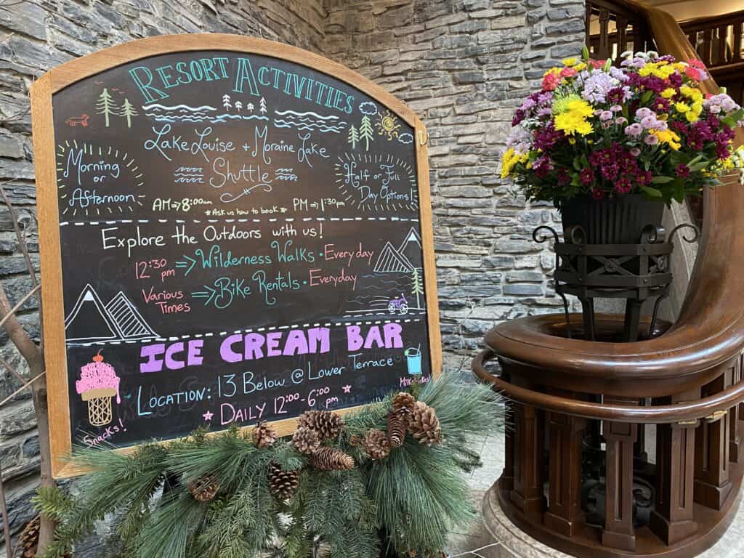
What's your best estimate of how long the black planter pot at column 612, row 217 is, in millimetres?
close to 307 mm
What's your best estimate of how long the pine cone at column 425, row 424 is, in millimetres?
close to 111 mm
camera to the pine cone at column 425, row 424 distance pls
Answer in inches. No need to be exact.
Close to 50 in.
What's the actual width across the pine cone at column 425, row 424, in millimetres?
Maybe 76 mm.
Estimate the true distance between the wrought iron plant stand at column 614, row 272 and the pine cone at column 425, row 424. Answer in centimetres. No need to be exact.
roughly 78 cm
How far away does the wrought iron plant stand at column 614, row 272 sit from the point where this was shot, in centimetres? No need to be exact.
About 161 cm.
